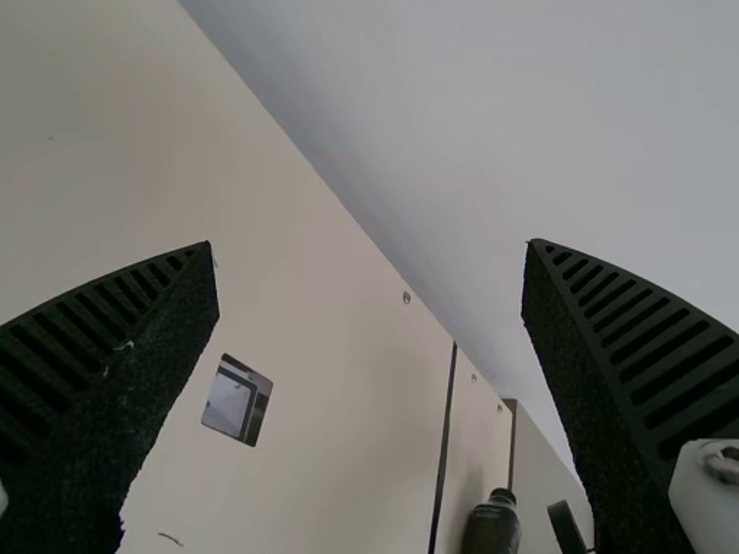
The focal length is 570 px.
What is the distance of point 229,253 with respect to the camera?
0.422m

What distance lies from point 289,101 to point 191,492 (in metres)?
0.326

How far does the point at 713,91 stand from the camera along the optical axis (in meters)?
0.408

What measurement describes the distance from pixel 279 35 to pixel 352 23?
62mm

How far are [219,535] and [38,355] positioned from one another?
1.161 feet

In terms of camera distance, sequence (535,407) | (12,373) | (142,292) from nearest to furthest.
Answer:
(12,373), (142,292), (535,407)

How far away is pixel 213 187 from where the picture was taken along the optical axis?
0.411 m

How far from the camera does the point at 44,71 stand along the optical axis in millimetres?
306

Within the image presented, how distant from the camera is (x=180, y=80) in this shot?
0.387 m

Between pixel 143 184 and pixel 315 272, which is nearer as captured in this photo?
pixel 143 184

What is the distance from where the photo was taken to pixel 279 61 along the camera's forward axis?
469mm

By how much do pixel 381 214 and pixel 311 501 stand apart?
29.7cm

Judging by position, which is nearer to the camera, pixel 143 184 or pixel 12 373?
pixel 12 373

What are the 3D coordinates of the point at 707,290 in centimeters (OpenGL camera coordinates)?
(36.9, -1.4, -59.4)

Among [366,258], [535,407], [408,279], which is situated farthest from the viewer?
[535,407]

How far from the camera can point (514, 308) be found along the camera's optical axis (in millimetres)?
733

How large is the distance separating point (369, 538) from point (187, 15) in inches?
19.46

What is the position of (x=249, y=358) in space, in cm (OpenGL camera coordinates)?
(-9.0, -6.1, -43.7)

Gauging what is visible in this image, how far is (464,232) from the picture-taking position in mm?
622

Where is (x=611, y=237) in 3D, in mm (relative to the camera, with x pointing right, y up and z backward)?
(250, 40, -568)

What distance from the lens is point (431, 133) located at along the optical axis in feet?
1.670

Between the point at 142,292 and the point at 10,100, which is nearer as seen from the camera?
the point at 142,292

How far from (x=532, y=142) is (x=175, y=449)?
1.222 feet
